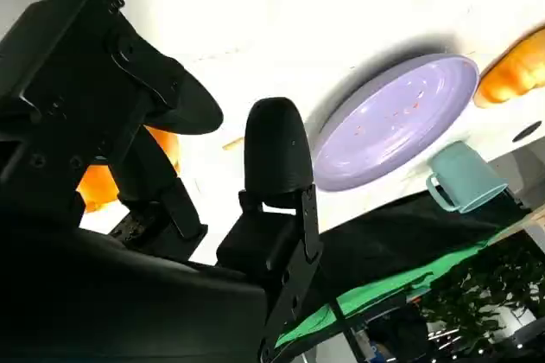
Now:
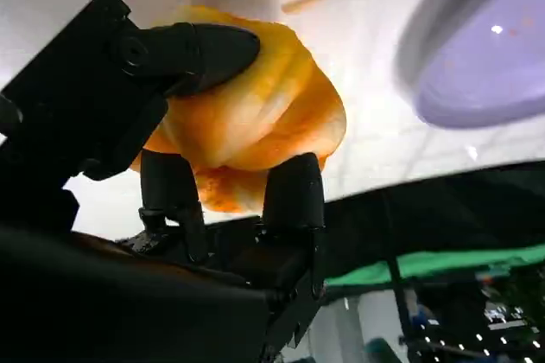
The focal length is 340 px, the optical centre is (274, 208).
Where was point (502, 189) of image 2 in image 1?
[399, 220]
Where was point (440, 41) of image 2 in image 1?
[317, 144]
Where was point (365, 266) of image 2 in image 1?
[312, 315]
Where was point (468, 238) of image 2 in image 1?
[386, 265]
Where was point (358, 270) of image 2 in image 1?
[307, 320]
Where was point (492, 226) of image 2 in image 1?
[401, 251]
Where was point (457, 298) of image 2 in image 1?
[401, 326]
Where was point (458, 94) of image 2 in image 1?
[338, 168]
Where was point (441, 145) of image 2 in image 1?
[341, 200]
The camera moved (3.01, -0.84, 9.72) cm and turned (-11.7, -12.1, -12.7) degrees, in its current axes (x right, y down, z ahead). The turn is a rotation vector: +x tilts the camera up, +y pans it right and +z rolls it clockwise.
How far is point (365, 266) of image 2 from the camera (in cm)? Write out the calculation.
Match in image 1: (312, 315)
Lens distortion: small
Without the rotation = (312, 315) rotated by (11.7, 12.1, 12.7) degrees = (367, 259)
Shift in y = 259 − 266 = -7 px, too small to triangulate
Depth ≈ 83.6 cm
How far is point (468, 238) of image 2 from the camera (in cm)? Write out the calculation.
Match in image 1: (386, 265)
Lens distortion: small
Without the rotation = (386, 265) rotated by (11.7, 12.1, 12.7) degrees = (460, 231)
Shift in x = 460 − 468 = -8 px, too small to triangulate
Depth ≈ 82.3 cm
